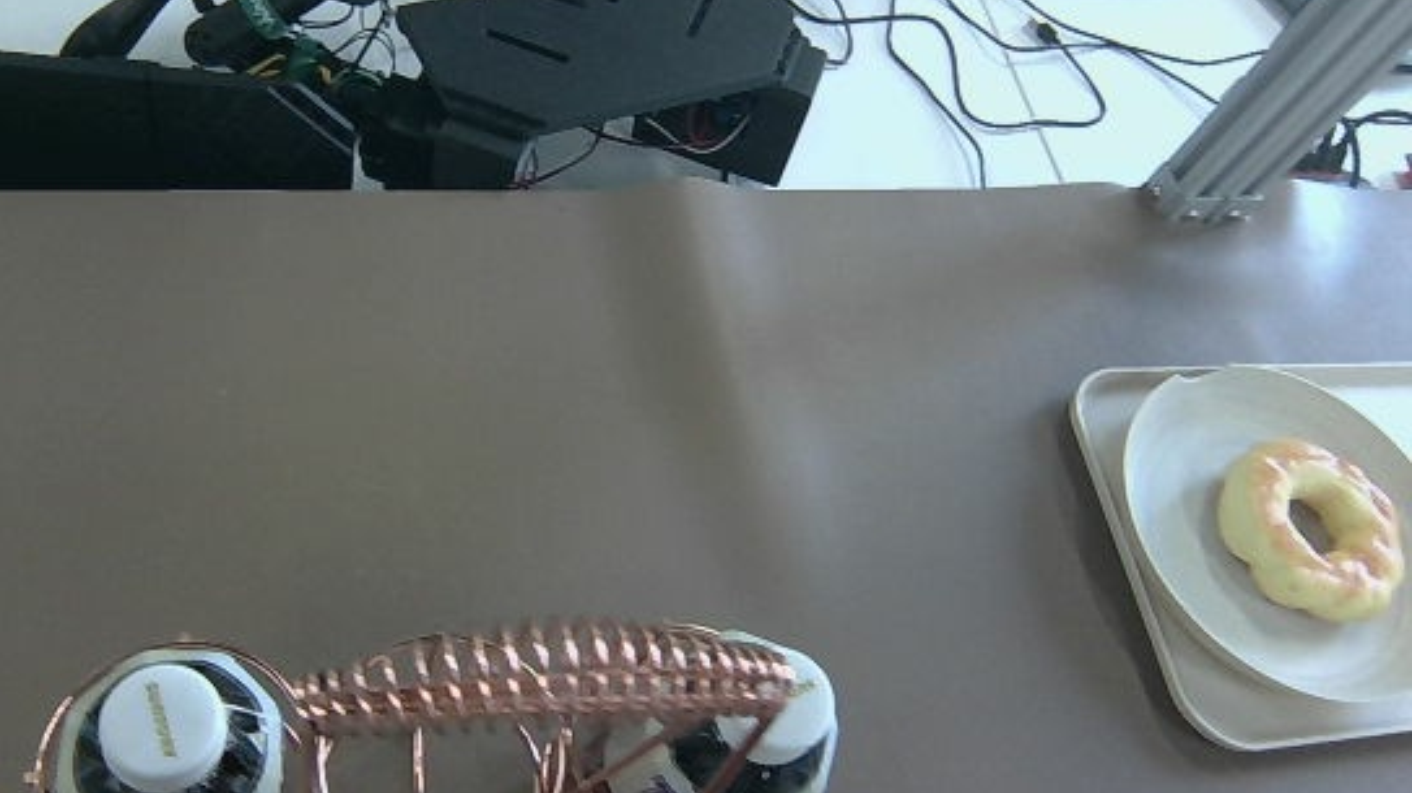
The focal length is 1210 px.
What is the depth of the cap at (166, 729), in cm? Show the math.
True span ≈ 3.0 cm
Endpoints: (100, 729), (227, 729)
Span in the image = 227 - 100 = 127 px
Distance = focal length * true span / span in the image = 1210 * 3.0 / 127 = 28.6 cm
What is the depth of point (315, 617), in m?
0.543
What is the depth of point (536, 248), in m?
0.667
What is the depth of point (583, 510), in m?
0.594
